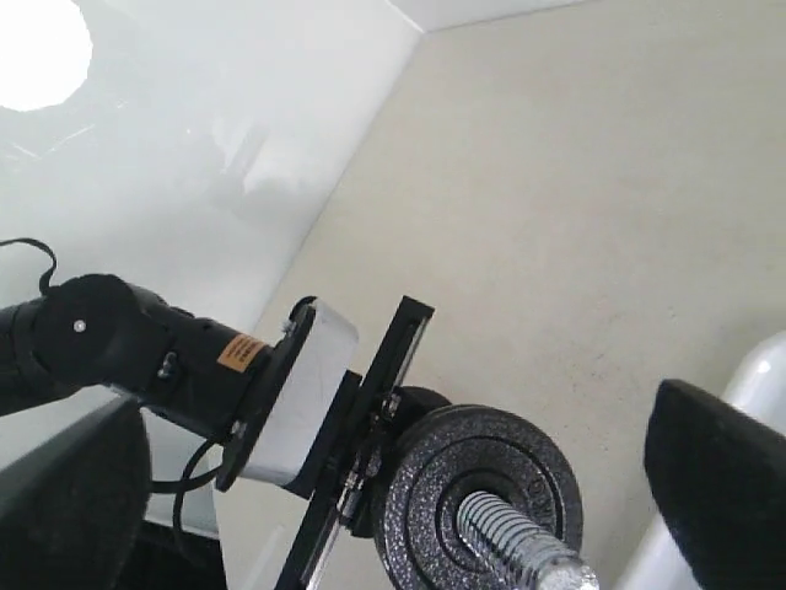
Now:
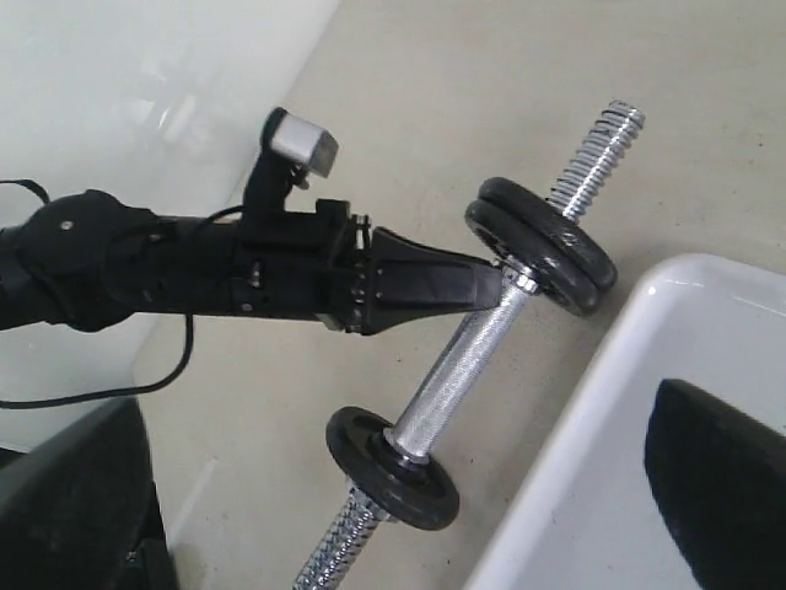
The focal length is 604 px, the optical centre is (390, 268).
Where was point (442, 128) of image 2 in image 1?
[515, 186]
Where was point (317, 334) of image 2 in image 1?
hidden
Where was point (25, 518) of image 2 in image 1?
on the gripper
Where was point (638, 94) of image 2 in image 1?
[732, 150]
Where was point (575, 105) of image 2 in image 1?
[660, 162]
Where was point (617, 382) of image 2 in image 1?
hidden
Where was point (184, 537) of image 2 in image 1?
out of view
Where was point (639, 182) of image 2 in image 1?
[740, 245]
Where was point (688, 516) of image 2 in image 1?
on the gripper
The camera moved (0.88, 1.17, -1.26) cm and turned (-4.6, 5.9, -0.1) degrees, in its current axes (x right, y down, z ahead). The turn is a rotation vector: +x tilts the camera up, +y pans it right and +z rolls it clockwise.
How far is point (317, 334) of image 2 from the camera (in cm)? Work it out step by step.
Match in image 1: hidden, so can't triangulate
Depth by eye ≈ 58.5 cm
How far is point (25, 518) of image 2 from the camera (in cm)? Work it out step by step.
Match in image 1: it moves with the camera, so can't triangulate
Depth by eye ≈ 8.2 cm
